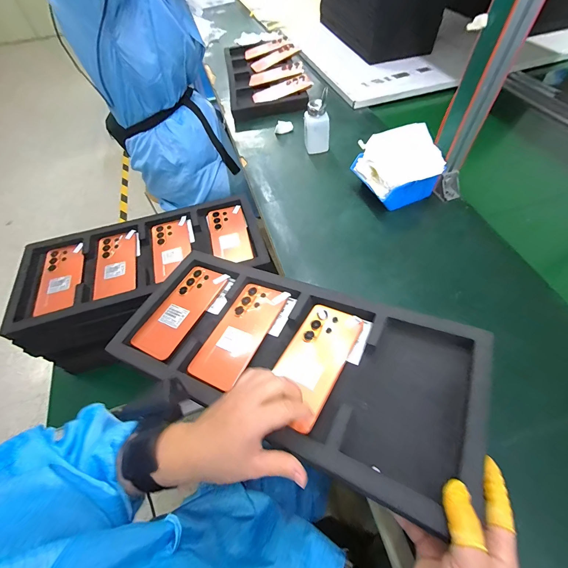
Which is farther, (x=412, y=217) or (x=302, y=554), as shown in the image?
(x=412, y=217)

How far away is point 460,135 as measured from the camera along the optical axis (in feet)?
1.642

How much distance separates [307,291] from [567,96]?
6.764 ft

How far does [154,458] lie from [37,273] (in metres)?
0.527

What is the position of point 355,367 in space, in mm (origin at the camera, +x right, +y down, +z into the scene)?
(91, 107, 364)

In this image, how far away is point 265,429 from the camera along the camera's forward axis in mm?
265

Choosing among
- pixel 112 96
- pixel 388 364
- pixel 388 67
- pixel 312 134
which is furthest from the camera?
pixel 388 67

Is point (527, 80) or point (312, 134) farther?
point (527, 80)

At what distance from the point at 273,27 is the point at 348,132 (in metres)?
0.891

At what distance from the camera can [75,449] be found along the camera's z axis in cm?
26.7

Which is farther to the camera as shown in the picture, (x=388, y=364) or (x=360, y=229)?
(x=360, y=229)

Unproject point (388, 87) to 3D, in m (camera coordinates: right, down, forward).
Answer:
(0.308, -0.578, 0.840)

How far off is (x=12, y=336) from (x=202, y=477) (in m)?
0.482

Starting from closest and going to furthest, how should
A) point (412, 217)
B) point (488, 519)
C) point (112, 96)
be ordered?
point (488, 519) → point (412, 217) → point (112, 96)

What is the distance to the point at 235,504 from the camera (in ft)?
1.173

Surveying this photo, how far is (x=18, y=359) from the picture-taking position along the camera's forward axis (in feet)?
4.208

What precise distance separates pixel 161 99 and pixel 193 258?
1.999 feet

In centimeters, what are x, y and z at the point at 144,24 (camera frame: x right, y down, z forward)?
(-34.1, -63.4, 69.5)

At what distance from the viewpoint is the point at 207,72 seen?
1079mm

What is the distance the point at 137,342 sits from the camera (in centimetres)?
43.6

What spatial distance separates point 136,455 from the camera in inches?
10.47

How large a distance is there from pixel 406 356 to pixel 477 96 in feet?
1.395

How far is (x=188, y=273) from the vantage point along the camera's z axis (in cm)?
50.8
